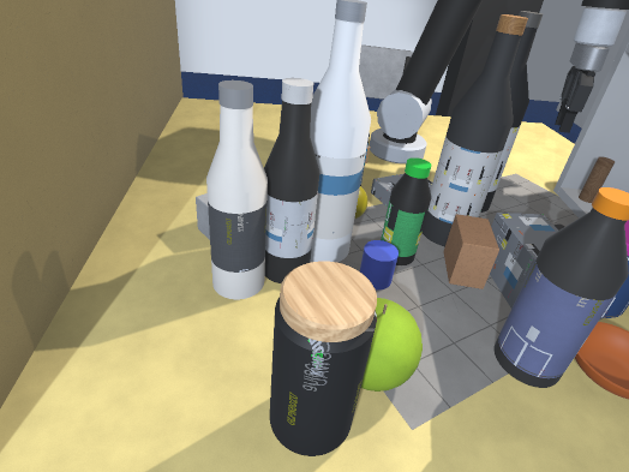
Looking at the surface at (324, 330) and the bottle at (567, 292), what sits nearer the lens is the surface at (324, 330).
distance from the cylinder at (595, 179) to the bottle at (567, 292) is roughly 18 inches
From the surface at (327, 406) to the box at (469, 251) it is 11 inches.
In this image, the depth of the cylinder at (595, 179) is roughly 27 inches.
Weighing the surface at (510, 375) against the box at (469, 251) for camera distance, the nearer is the surface at (510, 375).
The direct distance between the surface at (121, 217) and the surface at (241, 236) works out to 10 inches.
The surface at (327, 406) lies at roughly 11 inches from the camera.
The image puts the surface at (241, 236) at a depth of 16 inches.
